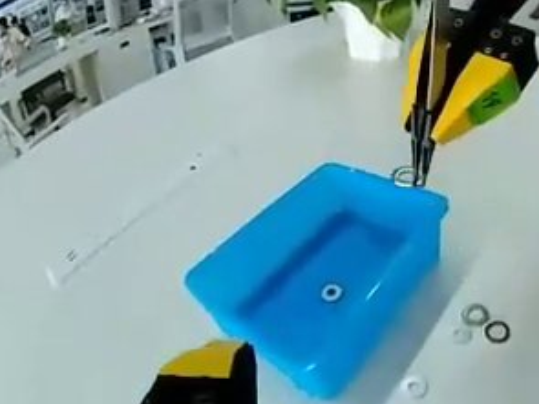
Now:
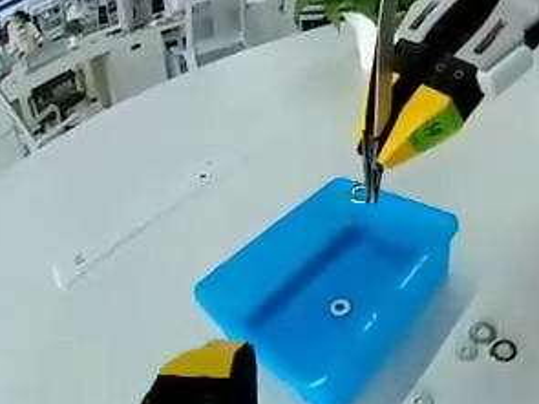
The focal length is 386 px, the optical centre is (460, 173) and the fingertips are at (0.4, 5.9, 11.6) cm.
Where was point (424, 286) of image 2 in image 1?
[415, 268]
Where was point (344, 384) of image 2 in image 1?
[337, 369]
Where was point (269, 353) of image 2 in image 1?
[261, 340]
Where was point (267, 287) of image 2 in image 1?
[258, 274]
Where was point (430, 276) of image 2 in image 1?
[421, 259]
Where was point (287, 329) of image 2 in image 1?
[279, 316]
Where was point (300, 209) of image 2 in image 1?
[289, 195]
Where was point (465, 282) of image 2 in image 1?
[456, 264]
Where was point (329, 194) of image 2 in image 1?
[319, 180]
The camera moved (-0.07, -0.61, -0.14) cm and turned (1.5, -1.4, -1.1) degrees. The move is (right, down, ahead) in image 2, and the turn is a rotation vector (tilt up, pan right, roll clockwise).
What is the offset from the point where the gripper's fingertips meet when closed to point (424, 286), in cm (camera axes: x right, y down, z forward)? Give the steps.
Match in image 1: (415, 268)
Lens distortion: small
Corrected for the turn = (415, 268) rotated by (-1.5, 1.4, 1.1) degrees = (422, 278)
Shift in y = 278 - 286 = -8 px, too small to triangulate
Depth by eye ≈ 26.3 cm
Right of the camera ≈ -2.5 cm
Down from the camera ≈ 7.9 cm
Offset = (right, down, depth) - fingertips = (-2.5, 7.9, 26.3) - (0.4, 5.9, 11.6) = (-2.9, 2.0, 14.7) cm
Between the fingers? no
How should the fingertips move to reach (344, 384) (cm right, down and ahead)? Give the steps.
Match in image 1: (337, 369)
Lens distortion: too large to triangulate
Depth by eye ≈ 19.3 cm
Right of the camera ≈ -6.7 cm
Down from the camera ≈ 12.3 cm
Offset = (right, down, depth) - fingertips = (-6.7, 12.3, 19.3) - (0.4, 5.9, 11.6) = (-7.1, 6.4, 7.7) cm
Between the fingers? no
